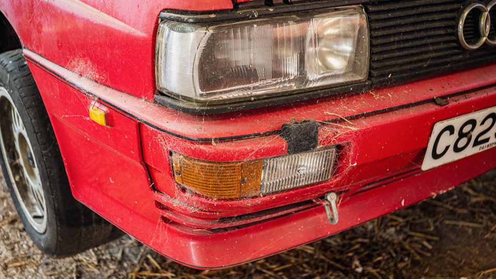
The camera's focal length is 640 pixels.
The z-distance from the camera to the headlight glass lens at <262, 54> is 1.30 m.
Physically, the headlight glass lens at <262, 54> is about 0.43 m in length.
The depth of the tow hook loop is 1.47 m.
